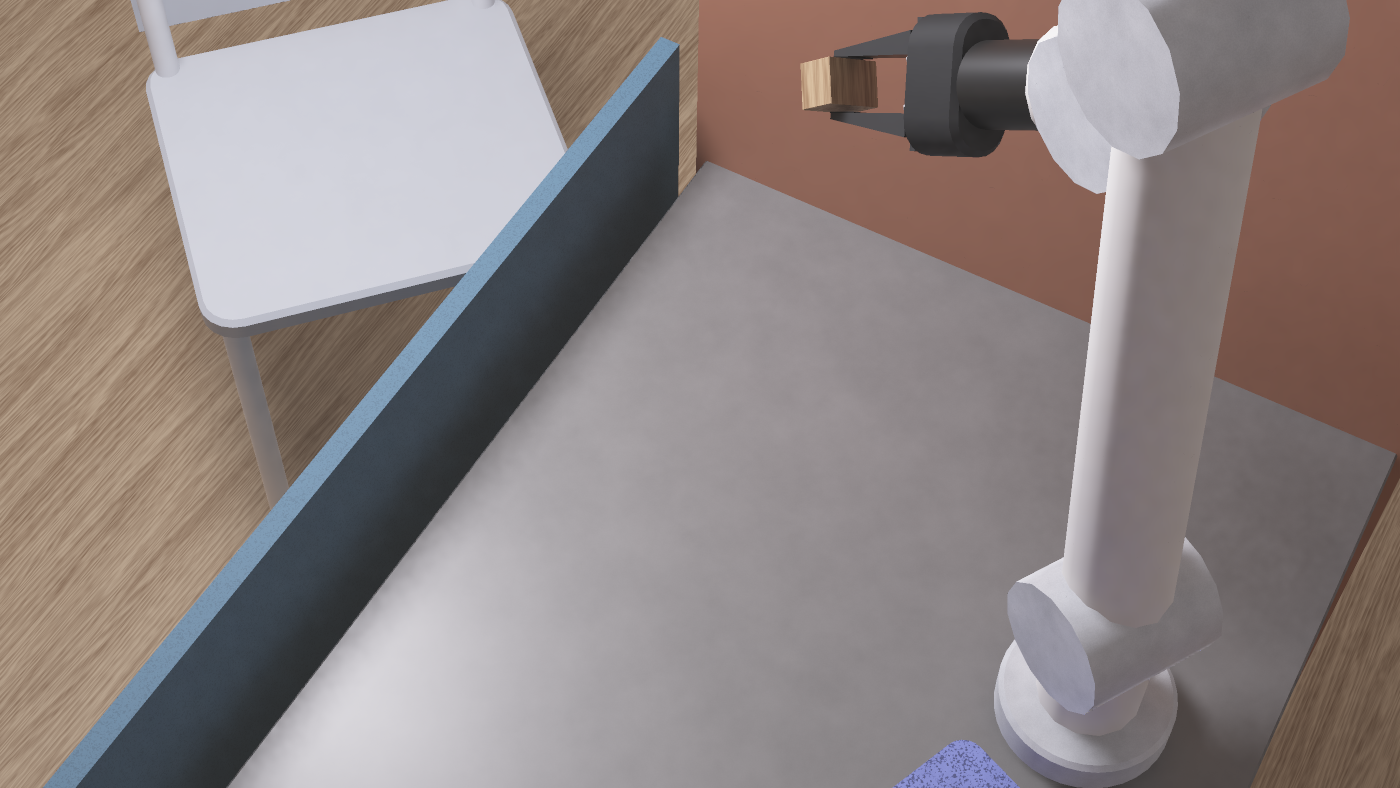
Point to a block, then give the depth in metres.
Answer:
[839,85], 1.564 metres

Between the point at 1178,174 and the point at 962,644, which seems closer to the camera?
the point at 1178,174

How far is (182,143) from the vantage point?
237.4 centimetres

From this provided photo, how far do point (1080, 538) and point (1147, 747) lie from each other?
24.5 centimetres

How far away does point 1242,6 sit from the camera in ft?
3.610

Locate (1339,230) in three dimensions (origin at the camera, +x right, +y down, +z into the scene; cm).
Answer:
(50.6, -12.9, 165.7)

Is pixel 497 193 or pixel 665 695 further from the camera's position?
pixel 497 193

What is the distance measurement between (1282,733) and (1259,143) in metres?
1.050

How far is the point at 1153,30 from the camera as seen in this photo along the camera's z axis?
1.089 metres

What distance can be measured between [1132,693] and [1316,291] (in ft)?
1.282

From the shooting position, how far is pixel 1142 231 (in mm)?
1217

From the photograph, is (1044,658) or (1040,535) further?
(1040,535)

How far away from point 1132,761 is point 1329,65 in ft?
2.110

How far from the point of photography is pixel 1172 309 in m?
1.253

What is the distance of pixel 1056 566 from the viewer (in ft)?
4.994

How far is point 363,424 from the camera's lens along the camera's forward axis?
167.1cm

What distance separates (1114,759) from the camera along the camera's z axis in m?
1.594

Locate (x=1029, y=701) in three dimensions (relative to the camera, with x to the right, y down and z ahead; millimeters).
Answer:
(255, 238, 1622)
